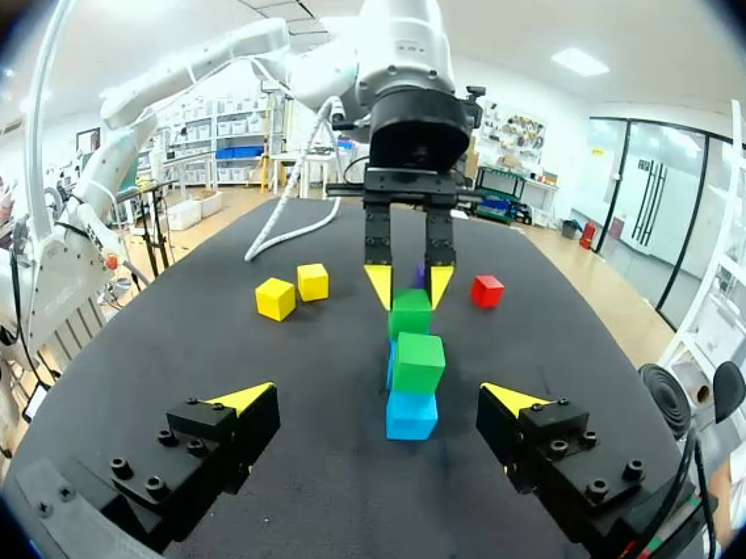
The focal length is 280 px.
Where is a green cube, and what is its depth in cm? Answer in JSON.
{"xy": [419, 353], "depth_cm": 17.4}
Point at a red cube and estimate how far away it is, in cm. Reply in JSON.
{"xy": [486, 293], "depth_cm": 33.2}
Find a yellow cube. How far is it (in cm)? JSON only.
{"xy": [276, 294], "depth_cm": 25.8}
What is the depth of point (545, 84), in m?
3.067
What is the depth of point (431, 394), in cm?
17.9
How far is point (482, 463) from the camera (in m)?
0.162
